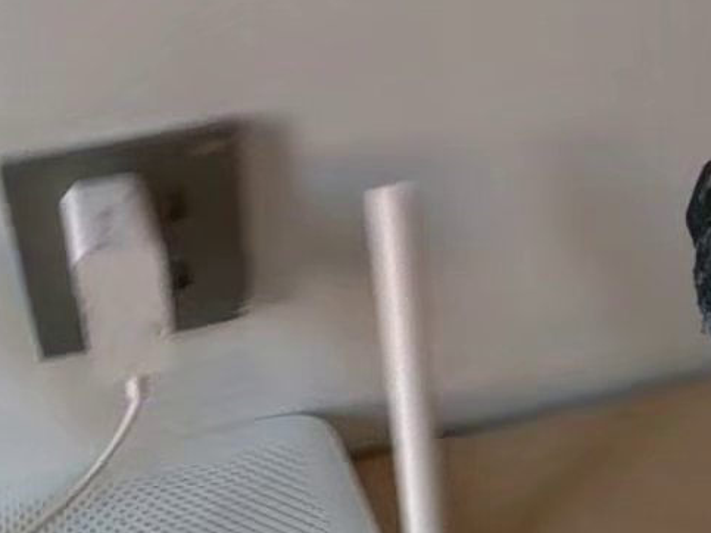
Which has the lower depth value, the surface at <217, 424> or the dark grey wall socket at <202, 202>? Reply in plain English.
Looking at the surface at <217, 424> and the dark grey wall socket at <202, 202>, the camera sits closer to the dark grey wall socket at <202, 202>.
Guess how far the surface at <317, 94> is from the lens. Measure in cm. Roughly is fine. Reply in plain English.
The surface at <317, 94> has a depth from the camera of 35cm.
Based on this photo, what's the distance between the surface at <161, 121> and the dark grey wall socket at <202, 202> in cm? Roughly is fine. Reply in plain English.
A straight line from the surface at <161, 121> to the dark grey wall socket at <202, 202> would be 4cm long.
The surface at <161, 121> is how far from the camera in cm? Roughly is fine. Reply in plain English.
Relative to the camera, the surface at <161, 121> sits at a depth of 34cm.
What depth would a depth sensor at the camera report for the surface at <52, 379> in cm? Roughly is fine. Reply in plain English.
The scene depth at the surface at <52, 379> is 38cm.
Tell me the distance from the viewpoint to the surface at <137, 415>. Measure in cm. Roughly is fine. Reply in plain English.
In camera coordinates, the surface at <137, 415> has a depth of 41cm.
Estimate how far from the lens the surface at <529, 149> is. Measure in cm. Roughly is fine. Reply in plain English.
The surface at <529, 149> sits 40cm from the camera.
Estimate the distance that separates the surface at <137, 415> and the surface at <52, 379>. Measure in cm. Roughly is fine. Reply in plain English.
The actual distance between the surface at <137, 415> and the surface at <52, 379> is close to 5cm.
